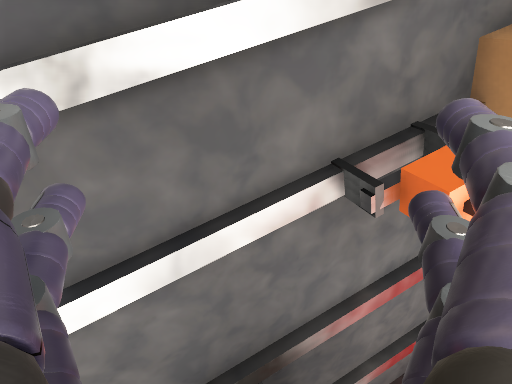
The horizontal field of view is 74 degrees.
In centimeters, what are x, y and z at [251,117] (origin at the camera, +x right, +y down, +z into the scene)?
(-0.4, -6.4, 29.3)

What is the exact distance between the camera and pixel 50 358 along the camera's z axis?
8.8 centimetres

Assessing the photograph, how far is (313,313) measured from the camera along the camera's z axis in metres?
0.469

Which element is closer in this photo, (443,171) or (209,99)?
(209,99)

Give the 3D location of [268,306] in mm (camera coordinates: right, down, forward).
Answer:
(15, 140, 418)

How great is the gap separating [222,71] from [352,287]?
1.166 ft

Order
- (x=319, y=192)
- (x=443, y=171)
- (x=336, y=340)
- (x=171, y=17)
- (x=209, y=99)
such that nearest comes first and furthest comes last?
1. (x=171, y=17)
2. (x=209, y=99)
3. (x=443, y=171)
4. (x=319, y=192)
5. (x=336, y=340)

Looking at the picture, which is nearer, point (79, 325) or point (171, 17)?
point (171, 17)

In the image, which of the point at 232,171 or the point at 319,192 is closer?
the point at 232,171

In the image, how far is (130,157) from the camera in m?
0.262

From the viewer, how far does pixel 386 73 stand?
33.8cm

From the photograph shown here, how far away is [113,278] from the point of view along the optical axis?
284 mm

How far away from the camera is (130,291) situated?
293 mm

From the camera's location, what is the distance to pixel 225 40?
23.6 cm

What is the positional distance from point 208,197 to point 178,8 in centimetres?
15.2

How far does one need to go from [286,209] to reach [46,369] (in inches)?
10.28

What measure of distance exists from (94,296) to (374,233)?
1.101 ft

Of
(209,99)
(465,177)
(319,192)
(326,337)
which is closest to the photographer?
(465,177)

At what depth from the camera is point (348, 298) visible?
48.8 cm

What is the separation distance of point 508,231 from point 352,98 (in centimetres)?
29.0

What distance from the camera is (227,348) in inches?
16.50

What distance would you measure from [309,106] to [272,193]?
90 mm

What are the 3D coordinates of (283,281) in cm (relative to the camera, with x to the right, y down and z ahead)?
(3.3, 10.7, 41.0)
